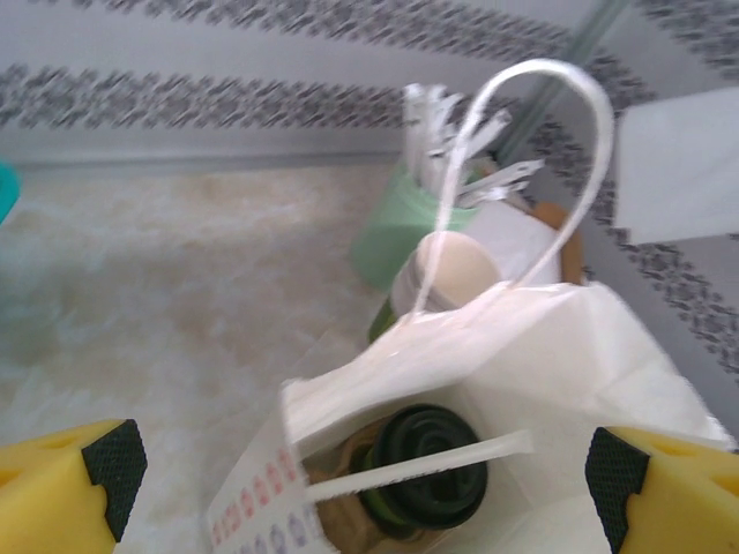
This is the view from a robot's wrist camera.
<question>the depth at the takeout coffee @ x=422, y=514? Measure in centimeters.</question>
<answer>Roughly 30.7 cm.</answer>
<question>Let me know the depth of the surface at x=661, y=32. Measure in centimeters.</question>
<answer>Maybe 67.7 cm.</answer>
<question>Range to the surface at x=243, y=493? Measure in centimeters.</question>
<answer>The depth is 23.2 cm.</answer>
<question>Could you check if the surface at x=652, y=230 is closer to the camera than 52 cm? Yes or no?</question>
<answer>Yes.</answer>
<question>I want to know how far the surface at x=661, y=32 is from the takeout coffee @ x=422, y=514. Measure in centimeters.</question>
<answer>Straight line: 76.7 cm.</answer>
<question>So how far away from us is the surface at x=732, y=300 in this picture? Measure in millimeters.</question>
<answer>It's about 662 mm away.</answer>
